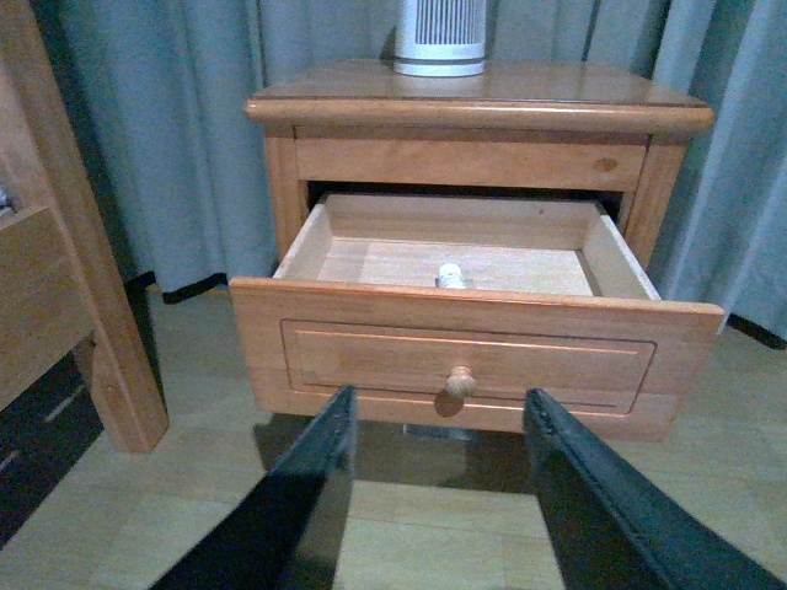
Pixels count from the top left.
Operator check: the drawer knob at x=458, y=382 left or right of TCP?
right
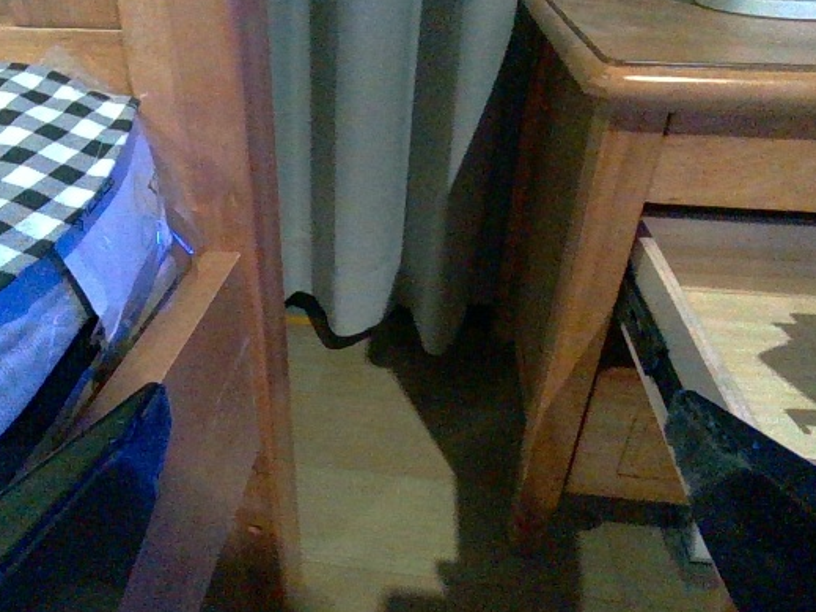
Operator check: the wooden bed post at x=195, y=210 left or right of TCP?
left
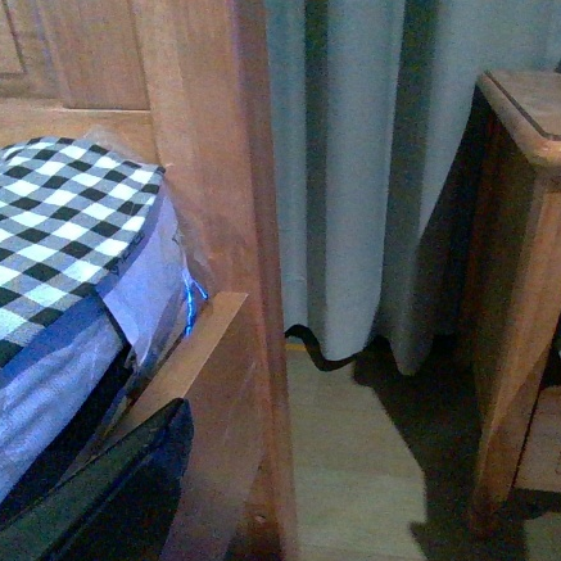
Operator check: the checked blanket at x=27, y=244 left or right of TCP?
left
